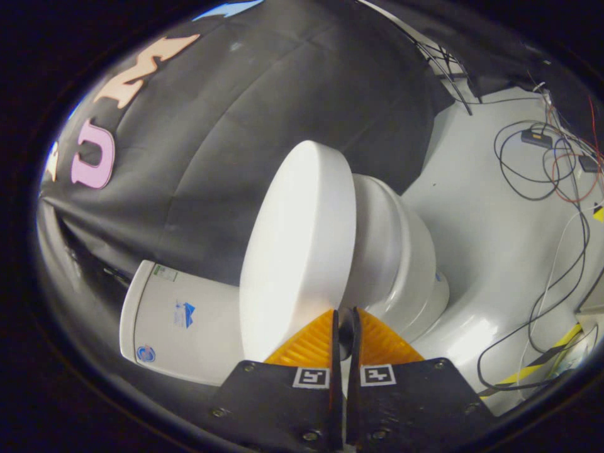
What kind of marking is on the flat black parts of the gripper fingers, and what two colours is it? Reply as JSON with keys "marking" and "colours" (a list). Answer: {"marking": "square fiducial tag", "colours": ["black", "white"]}
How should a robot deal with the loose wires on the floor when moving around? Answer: Avoid snagging or driving over them.
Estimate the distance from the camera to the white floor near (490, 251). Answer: Its depth is about 33.7 centimeters.
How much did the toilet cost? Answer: The photo doesn't show what it cost, so I can't tell.
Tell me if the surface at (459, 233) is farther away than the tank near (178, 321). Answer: yes
